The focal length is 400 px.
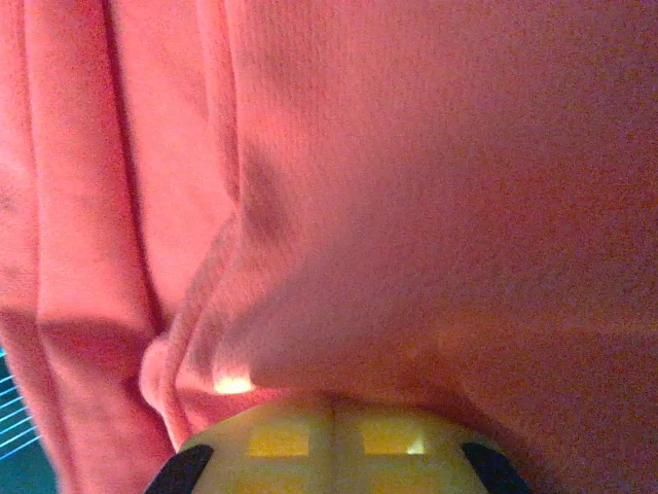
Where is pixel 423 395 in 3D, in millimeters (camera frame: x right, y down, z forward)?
(17, 27, 74)

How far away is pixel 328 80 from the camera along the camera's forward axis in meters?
0.07

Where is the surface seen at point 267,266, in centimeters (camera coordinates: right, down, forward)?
(-1.3, 0.3, 8.4)

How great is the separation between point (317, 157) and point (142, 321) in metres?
0.09

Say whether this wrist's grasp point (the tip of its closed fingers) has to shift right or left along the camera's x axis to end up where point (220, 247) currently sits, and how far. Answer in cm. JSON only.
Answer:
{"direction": "left", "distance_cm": 2.8}

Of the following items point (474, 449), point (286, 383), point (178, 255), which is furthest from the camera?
point (178, 255)

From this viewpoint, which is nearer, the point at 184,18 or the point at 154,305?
the point at 184,18

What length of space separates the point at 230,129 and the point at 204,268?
0.04 metres

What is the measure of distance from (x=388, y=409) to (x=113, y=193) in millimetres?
96

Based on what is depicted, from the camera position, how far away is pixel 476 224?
0.06 metres

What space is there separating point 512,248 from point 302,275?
0.129ft

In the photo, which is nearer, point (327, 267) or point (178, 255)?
point (327, 267)

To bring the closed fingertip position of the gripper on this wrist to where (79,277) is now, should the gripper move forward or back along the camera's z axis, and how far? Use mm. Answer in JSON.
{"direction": "forward", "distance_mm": 26}

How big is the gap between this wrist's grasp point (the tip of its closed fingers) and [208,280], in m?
0.04

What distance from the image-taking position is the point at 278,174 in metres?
0.08

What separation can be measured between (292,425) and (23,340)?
0.11 meters

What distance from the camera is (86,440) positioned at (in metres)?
0.13

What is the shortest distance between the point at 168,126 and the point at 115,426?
0.10 meters

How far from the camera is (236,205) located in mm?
88

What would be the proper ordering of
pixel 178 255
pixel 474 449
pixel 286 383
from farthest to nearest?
pixel 178 255 > pixel 286 383 > pixel 474 449

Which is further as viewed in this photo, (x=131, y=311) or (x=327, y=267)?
(x=131, y=311)

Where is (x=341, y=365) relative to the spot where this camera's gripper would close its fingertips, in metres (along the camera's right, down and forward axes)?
(0.001, -0.013, -0.016)

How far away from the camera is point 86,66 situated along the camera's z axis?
0.10 meters

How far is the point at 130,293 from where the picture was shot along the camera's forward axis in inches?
4.80

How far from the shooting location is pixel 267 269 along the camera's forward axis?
8.4 cm

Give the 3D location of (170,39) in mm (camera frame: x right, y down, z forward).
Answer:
(-36, -48, 90)

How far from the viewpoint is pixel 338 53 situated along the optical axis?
6.3 centimetres
